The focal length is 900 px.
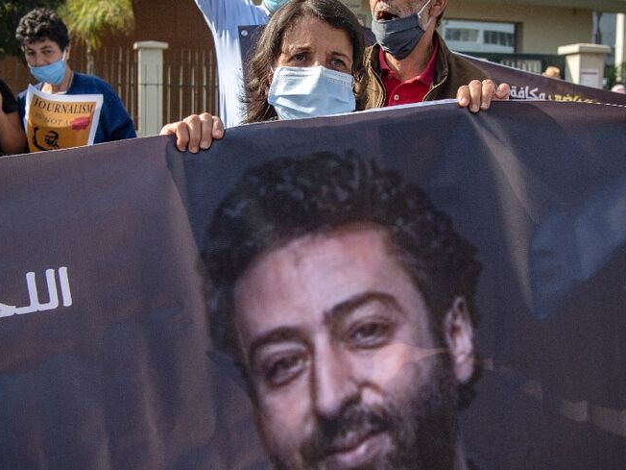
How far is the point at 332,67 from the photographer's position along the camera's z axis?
9.49 ft

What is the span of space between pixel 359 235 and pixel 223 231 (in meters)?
0.37

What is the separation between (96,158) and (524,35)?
2163 cm

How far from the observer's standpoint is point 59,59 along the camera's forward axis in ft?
15.7

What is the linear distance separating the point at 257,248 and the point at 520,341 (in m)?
0.78

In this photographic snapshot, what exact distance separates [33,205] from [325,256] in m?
0.77

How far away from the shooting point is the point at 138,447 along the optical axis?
2.29 m

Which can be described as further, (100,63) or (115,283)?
(100,63)

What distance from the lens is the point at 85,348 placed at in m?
2.29

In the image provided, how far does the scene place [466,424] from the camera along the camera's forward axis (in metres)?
2.44

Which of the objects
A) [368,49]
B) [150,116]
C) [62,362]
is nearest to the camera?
[62,362]

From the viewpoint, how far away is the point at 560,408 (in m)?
2.51

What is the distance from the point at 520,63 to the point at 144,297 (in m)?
14.8

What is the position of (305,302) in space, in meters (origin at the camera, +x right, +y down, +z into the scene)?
(-0.02, 0.18, 2.41)

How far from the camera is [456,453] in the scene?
7.98ft

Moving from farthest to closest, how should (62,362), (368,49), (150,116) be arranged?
(150,116) → (368,49) → (62,362)

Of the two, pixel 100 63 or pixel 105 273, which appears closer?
pixel 105 273

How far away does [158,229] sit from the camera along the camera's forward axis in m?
2.35

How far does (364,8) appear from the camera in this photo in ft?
55.3

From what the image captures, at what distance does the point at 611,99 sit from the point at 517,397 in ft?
15.7

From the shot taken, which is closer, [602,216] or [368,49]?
[602,216]

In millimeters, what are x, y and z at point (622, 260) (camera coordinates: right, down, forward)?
(886, 74, 2585)

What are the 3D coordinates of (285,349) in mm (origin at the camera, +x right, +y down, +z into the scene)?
(-72, 300, 2373)
